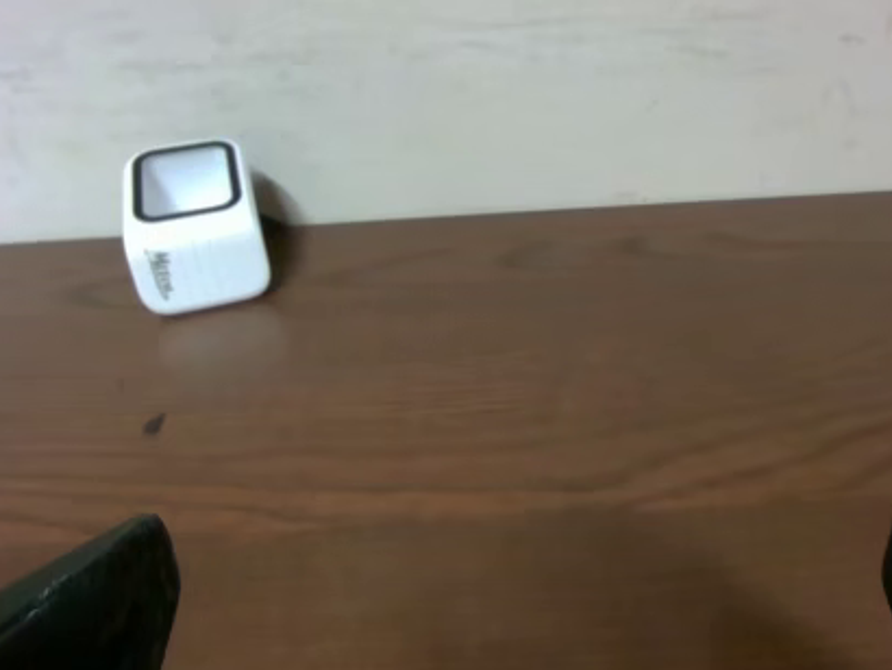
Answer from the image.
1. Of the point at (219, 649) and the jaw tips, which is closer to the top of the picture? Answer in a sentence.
The jaw tips are nearer the top of the picture than the point at (219, 649).
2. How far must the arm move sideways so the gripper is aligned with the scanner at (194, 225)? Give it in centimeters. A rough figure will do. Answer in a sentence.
The TCP must translate sideways to align with the scanner at (194, 225), by 21 centimeters to the left.
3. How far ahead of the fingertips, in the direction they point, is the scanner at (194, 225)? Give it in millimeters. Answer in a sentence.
The approach-axis offset between the TCP and the scanner at (194, 225) is 369 millimeters.
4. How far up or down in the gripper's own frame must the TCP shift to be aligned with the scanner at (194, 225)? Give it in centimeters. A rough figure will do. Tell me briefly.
It's 7 centimeters down in the gripper's frame.
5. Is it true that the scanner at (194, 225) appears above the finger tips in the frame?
Yes.
